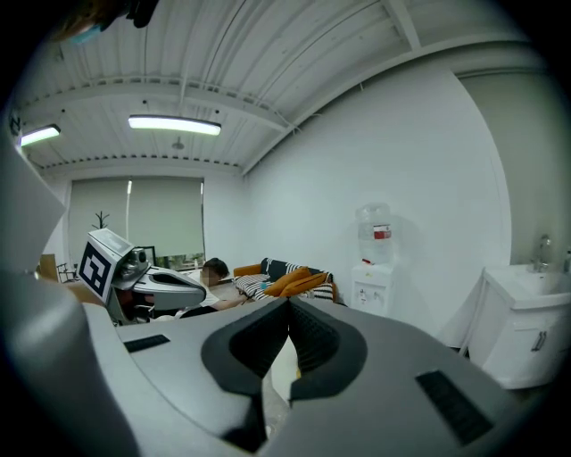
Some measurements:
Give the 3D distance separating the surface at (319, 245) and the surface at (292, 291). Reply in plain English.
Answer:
A string stretched from the surface at (319, 245) to the surface at (292, 291) would measure 27.0 inches.
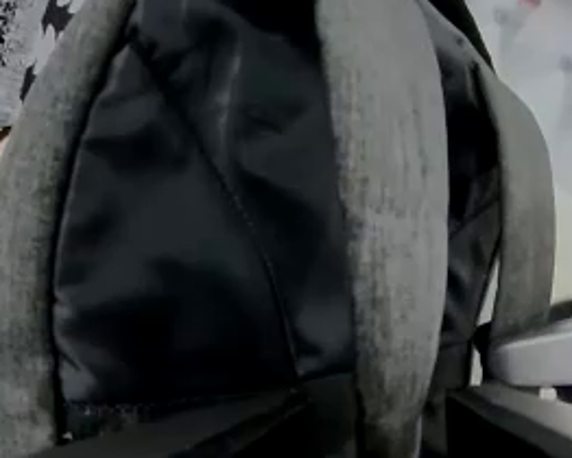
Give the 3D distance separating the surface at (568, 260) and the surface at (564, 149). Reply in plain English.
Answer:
A string stretched from the surface at (568, 260) to the surface at (564, 149) would measure 6.6 inches.
